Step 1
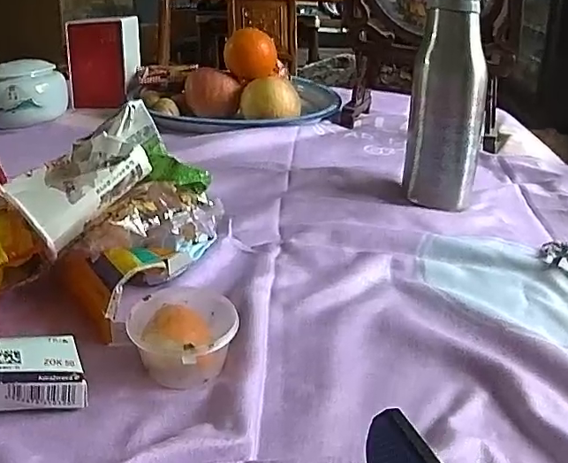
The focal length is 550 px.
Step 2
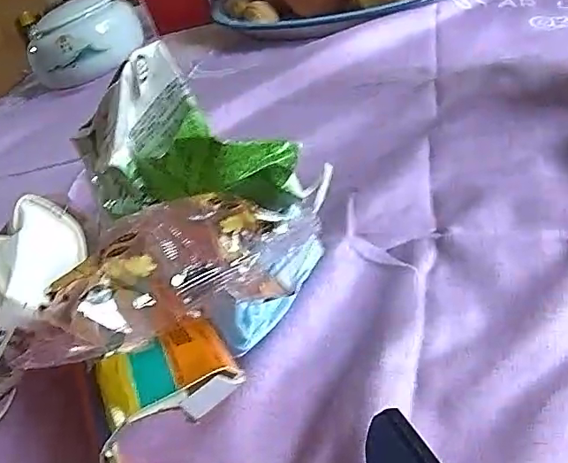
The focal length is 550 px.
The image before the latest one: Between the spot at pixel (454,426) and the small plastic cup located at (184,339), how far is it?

14.3 cm

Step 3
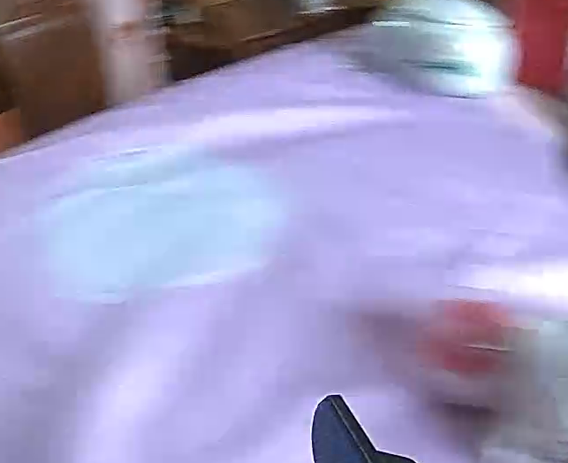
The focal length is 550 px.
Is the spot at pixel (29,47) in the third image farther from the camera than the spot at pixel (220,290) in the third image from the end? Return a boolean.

true

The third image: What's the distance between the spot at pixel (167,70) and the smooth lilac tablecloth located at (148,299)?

175.6 cm

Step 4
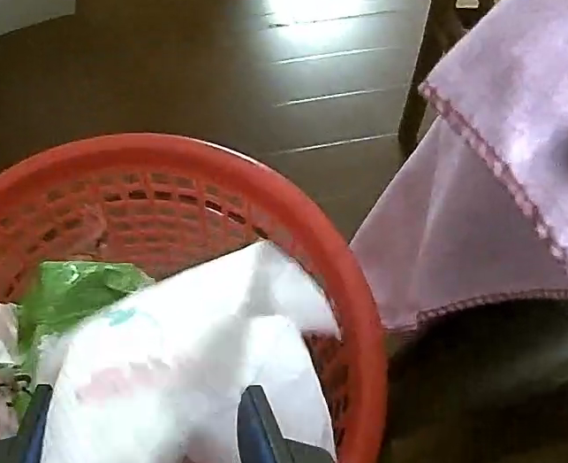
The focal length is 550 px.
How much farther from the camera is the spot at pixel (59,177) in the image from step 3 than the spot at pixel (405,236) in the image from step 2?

14.1 cm

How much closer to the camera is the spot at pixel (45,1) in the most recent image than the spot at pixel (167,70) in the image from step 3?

87.1 cm

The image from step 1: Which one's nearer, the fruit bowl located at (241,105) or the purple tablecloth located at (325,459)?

the purple tablecloth

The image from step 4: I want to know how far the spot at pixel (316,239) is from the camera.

20.7 cm

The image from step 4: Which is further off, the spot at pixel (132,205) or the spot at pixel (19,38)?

the spot at pixel (19,38)

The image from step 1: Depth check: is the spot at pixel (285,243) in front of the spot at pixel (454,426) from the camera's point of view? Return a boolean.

false

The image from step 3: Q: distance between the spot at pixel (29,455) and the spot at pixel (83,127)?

31.2 cm

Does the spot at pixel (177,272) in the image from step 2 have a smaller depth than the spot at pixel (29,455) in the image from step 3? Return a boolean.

true

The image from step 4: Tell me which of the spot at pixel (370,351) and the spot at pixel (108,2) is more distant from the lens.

the spot at pixel (108,2)

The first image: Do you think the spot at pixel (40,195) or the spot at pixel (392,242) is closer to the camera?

the spot at pixel (40,195)

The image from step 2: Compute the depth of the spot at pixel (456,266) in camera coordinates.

21.7 cm

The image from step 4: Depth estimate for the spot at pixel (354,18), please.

107.3 cm

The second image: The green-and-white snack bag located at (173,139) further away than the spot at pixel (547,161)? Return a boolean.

false

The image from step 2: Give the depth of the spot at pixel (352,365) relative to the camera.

19.1 cm

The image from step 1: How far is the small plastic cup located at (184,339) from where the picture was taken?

25.8 cm

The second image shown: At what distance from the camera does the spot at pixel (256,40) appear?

52.2 cm

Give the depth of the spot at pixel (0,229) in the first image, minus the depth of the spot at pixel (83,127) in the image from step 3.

-16.4 cm

